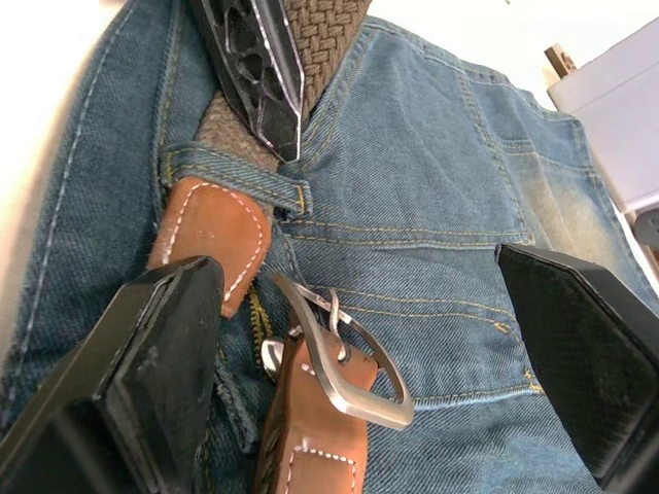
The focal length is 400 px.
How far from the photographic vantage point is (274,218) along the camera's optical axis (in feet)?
0.446

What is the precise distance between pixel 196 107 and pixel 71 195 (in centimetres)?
5.1

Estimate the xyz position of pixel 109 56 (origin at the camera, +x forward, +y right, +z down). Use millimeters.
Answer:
(120, -66, -56)

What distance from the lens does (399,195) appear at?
0.192 metres

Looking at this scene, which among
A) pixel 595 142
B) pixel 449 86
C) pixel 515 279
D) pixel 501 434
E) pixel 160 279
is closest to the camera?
pixel 160 279

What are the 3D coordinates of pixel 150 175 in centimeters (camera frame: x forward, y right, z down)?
(11.4, -5.0, -1.9)

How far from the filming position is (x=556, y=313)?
0.251ft

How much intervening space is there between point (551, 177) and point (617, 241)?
4.84 inches

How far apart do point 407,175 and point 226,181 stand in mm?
113

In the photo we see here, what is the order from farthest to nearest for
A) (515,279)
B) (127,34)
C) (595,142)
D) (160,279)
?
(595,142)
(127,34)
(515,279)
(160,279)

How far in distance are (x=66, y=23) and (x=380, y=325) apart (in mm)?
142

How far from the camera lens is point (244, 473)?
0.306ft

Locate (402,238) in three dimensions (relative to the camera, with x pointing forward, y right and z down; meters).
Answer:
(0.179, 0.033, -0.002)

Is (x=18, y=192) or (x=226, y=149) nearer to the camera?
(x=18, y=192)

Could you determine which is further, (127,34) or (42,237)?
(127,34)

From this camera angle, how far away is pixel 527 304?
88mm

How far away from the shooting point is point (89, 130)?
107 mm

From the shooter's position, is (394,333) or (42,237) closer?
(42,237)

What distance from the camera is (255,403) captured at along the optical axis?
10.0 centimetres

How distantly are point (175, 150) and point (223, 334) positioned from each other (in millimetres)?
55

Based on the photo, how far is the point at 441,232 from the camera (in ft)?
0.656

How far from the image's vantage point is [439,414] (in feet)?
0.467

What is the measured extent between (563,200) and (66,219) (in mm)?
381
